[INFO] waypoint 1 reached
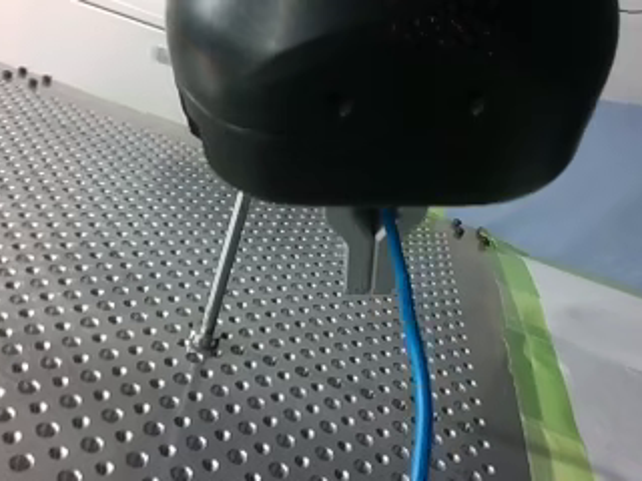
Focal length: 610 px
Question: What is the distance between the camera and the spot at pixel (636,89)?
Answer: 49.1in

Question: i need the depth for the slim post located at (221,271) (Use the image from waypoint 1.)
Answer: 13.0in

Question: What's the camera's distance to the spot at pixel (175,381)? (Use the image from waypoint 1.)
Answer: 12.3in

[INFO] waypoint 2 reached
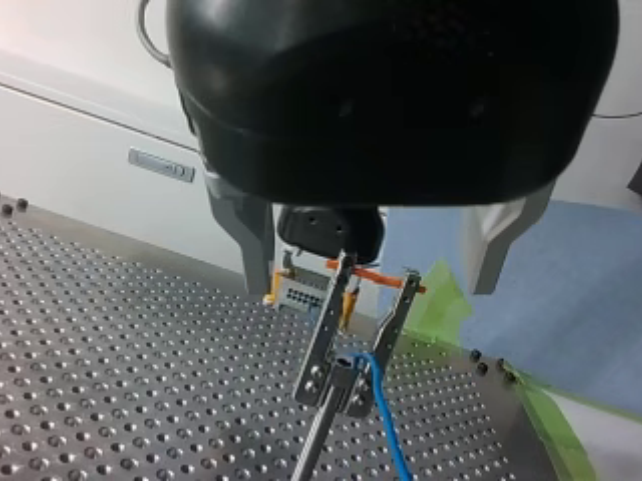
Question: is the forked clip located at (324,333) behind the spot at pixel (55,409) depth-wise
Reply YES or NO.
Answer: NO

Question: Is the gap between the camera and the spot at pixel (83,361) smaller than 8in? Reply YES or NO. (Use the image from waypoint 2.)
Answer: NO

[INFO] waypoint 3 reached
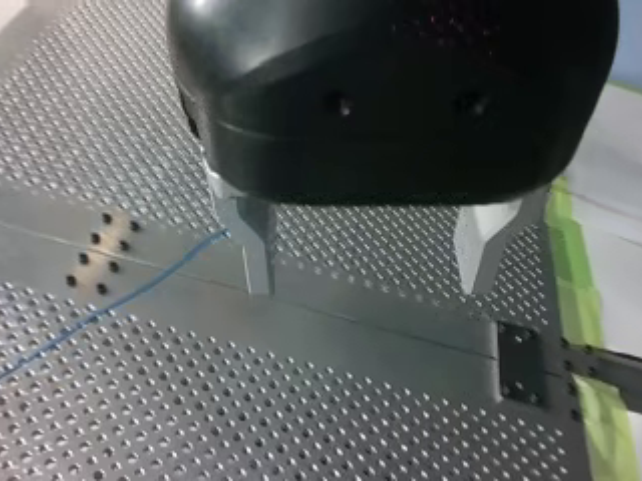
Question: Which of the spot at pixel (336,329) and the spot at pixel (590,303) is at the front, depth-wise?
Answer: The spot at pixel (336,329)

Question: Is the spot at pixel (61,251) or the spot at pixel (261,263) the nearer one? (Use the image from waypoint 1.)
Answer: The spot at pixel (61,251)

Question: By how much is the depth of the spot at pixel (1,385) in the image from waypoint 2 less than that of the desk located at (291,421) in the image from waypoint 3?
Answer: 8.0in

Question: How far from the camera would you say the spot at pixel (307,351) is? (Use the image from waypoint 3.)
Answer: 24.0in

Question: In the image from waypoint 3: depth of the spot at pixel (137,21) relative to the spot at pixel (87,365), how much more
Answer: 15.2in

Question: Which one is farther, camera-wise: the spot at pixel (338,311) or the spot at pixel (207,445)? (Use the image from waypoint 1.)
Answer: The spot at pixel (338,311)

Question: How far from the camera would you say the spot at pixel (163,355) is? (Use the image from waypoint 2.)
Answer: 17.5in

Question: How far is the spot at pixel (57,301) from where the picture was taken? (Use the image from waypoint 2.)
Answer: 18.4in

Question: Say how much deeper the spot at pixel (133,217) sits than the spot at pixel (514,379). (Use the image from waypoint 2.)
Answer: 19.3in

